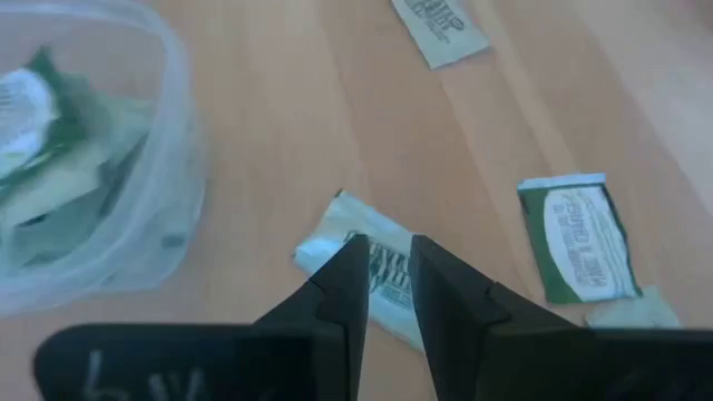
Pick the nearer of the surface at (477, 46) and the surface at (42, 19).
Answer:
surface at (42, 19)
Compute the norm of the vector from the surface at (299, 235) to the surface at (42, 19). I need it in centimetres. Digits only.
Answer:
10.5
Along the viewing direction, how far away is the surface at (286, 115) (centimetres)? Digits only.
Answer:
15.9
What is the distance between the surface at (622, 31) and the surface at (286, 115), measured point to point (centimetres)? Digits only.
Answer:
18.8
